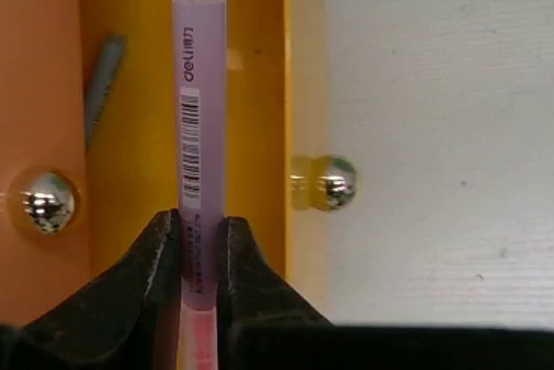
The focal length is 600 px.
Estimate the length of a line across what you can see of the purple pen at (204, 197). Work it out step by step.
Actual size ~ 1.1 cm
Opposite edges: (178, 197), (225, 197)
Size in the image = 225 - 178 = 47 px
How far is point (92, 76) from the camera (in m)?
0.28
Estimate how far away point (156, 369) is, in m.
0.10
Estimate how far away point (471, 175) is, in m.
0.34
